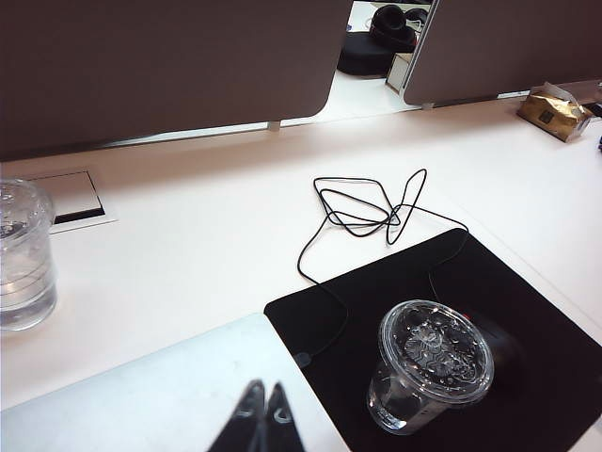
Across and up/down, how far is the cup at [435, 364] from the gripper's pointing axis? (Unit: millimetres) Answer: Right: 110 millimetres, down: 185 millimetres.
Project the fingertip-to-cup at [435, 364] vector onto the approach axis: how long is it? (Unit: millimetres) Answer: 184 millimetres.
